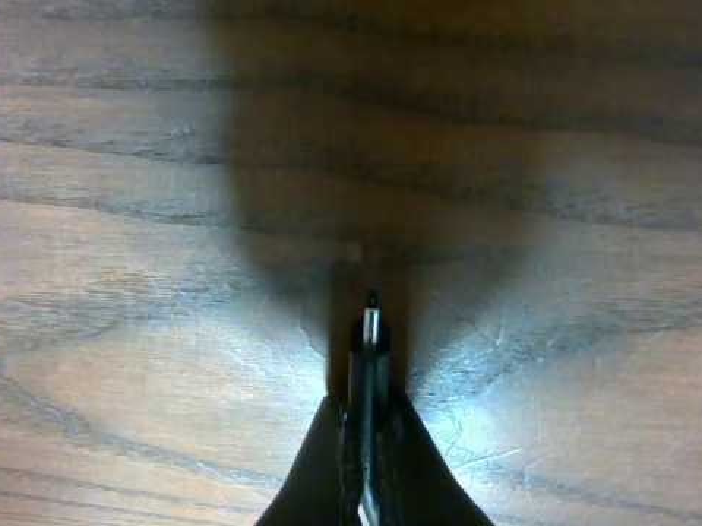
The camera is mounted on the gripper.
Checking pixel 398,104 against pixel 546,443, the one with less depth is pixel 398,104.
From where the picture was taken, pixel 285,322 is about 9 centimeters away.
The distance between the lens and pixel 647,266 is 7 centimeters.
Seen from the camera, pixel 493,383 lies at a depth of 9 centimeters.
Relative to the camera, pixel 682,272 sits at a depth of 7 centimeters.
